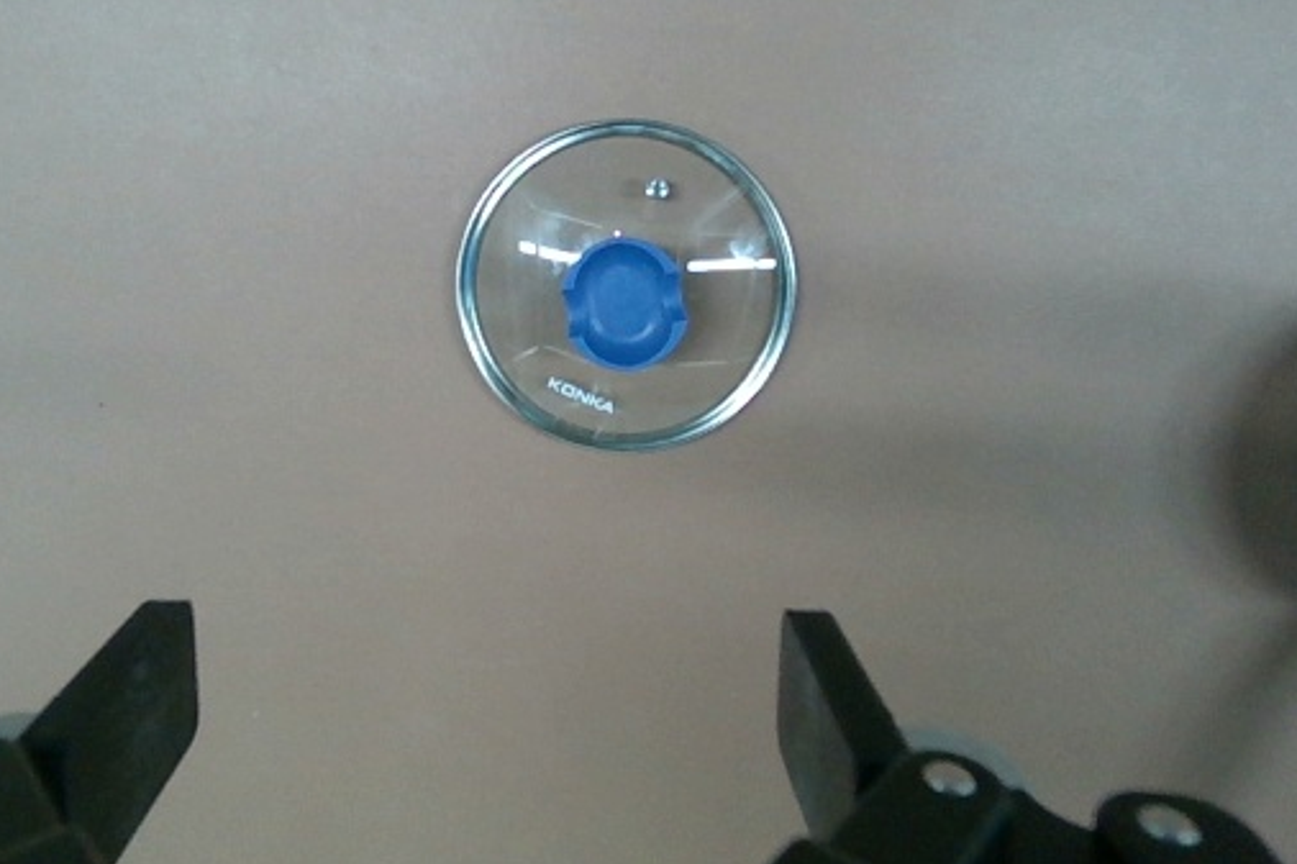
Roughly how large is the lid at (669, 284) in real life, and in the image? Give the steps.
Actual size ≈ 17.3 cm
Endpoints: (460, 284), (795, 284)
Size in pixels = 795 − 460 = 335 px
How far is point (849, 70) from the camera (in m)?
0.497
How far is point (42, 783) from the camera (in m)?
0.107
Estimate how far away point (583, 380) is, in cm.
52.6
